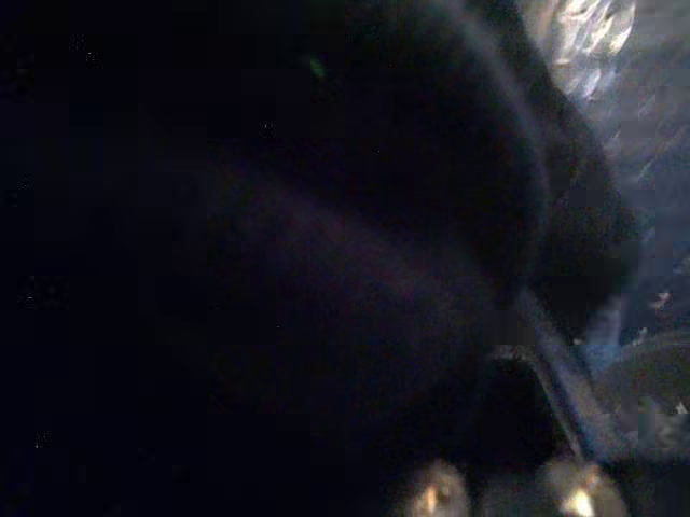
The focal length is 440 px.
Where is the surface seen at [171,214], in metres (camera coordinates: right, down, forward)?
(-0.022, -0.005, 0.056)

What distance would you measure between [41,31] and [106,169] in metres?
0.019

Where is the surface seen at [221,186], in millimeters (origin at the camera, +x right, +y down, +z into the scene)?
(-17, -9, 61)

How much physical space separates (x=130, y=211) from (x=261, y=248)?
1.7 centimetres

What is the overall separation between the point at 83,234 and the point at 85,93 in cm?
2.2

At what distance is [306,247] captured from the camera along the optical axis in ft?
0.201

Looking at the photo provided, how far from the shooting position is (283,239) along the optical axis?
0.060 metres

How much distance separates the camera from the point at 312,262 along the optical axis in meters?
0.062

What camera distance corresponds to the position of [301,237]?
6.1 centimetres

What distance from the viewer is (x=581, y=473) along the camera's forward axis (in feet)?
0.212

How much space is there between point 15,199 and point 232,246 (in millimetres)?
26

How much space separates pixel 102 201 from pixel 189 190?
0.011 metres

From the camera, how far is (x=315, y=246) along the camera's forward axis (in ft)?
0.203

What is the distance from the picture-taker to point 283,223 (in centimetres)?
6.1

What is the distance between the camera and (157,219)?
56 millimetres

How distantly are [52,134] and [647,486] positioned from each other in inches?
3.65

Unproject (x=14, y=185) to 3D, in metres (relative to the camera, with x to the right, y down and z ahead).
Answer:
(-0.039, -0.008, 0.052)

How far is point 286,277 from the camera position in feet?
0.200
